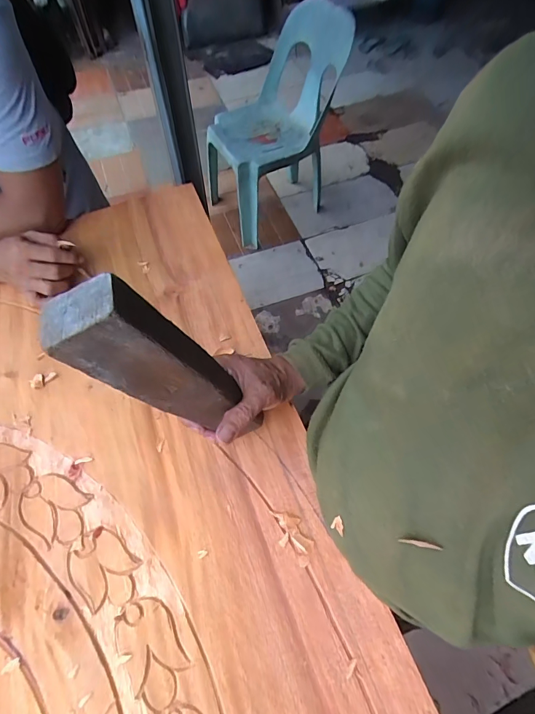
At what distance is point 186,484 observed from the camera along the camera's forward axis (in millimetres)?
457

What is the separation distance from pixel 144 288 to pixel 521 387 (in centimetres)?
51.4

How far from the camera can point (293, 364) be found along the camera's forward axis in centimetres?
44.4

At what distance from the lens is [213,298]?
0.584 m

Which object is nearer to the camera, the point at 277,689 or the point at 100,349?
the point at 100,349

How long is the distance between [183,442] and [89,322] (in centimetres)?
27.7

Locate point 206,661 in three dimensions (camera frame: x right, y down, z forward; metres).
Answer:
(-0.059, 0.295, 0.382)

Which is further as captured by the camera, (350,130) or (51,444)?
(350,130)

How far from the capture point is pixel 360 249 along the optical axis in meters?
1.840

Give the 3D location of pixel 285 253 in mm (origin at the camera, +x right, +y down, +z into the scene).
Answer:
(84, -486, 1808)

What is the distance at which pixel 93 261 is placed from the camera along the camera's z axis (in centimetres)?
61.0

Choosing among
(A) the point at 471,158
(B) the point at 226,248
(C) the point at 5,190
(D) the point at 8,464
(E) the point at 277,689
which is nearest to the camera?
(A) the point at 471,158

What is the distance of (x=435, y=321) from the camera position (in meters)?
0.257

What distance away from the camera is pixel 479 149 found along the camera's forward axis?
238 millimetres

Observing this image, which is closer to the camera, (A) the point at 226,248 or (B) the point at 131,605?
(B) the point at 131,605

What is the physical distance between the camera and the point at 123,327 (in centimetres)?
24.1

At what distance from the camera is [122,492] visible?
460 mm

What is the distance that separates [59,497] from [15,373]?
0.626 feet

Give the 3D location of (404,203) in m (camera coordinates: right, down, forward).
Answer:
(0.108, -0.122, 0.307)

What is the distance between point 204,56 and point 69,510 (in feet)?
8.867

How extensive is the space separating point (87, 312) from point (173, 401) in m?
0.123

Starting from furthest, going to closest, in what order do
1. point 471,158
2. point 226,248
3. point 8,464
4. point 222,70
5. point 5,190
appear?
point 222,70
point 226,248
point 5,190
point 8,464
point 471,158

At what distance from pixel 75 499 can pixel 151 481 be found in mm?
90
